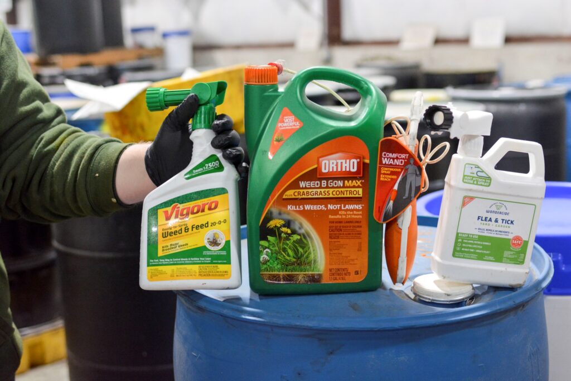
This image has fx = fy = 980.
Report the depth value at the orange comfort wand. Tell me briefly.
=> Roughly 1.5 meters.
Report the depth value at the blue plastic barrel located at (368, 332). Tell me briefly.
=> Roughly 1.4 meters.
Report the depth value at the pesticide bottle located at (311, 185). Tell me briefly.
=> Roughly 1.4 meters.
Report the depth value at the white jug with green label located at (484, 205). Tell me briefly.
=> Roughly 1.4 meters.
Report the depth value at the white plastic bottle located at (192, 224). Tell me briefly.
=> Roughly 1.5 meters.
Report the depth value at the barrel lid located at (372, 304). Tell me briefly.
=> Roughly 1.4 meters.
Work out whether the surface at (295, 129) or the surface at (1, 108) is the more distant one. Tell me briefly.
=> The surface at (1, 108), it's more distant.
